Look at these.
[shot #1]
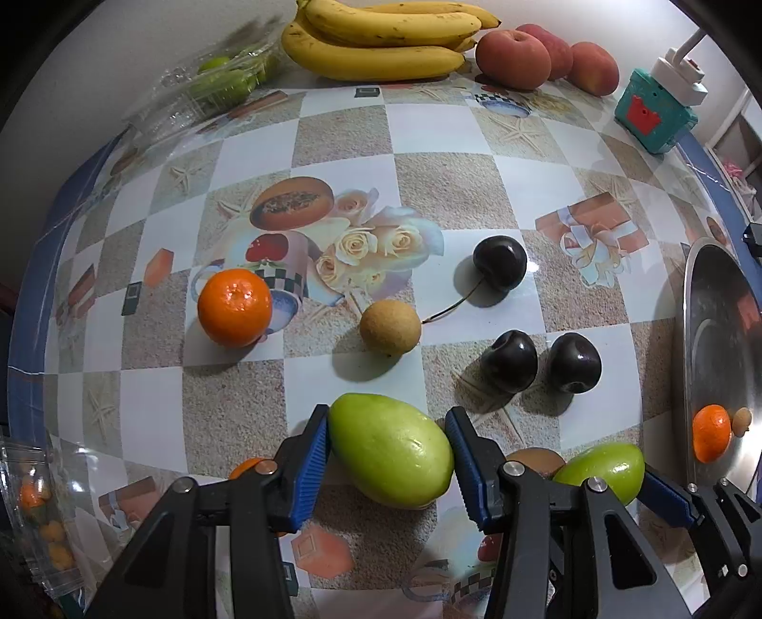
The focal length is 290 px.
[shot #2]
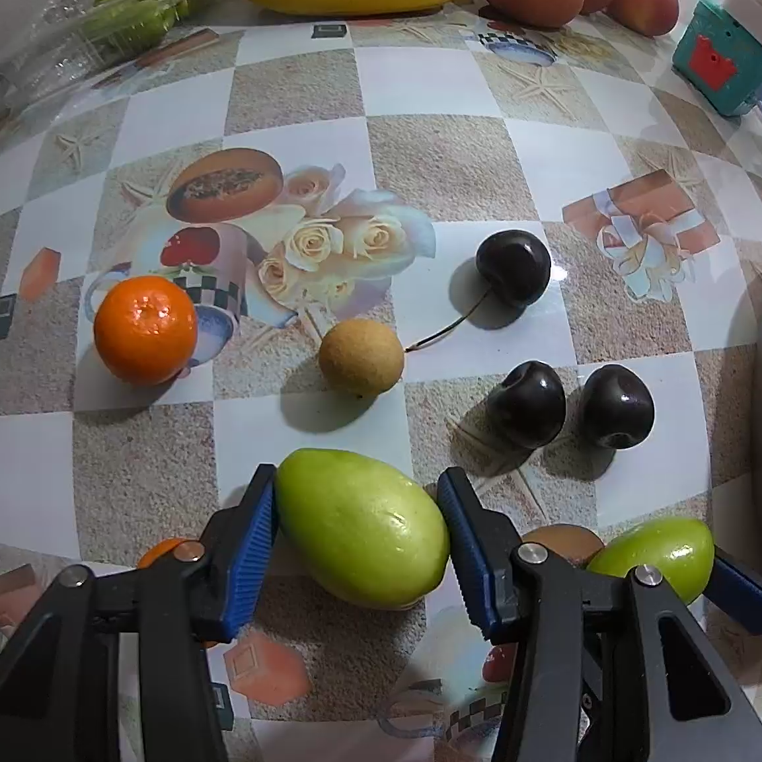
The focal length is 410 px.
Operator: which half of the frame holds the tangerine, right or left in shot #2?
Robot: left
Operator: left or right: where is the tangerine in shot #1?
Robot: left
